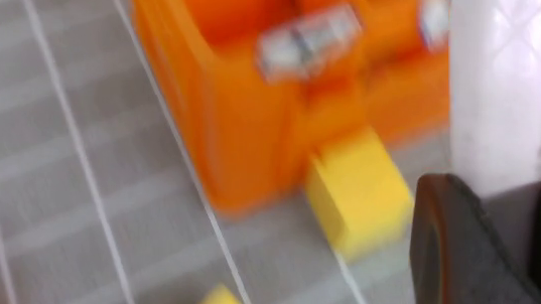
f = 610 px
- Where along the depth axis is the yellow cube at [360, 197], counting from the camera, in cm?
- The yellow cube at [360, 197] sits about 27.9 cm away.
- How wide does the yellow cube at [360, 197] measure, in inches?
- It measures about 1.9 in.
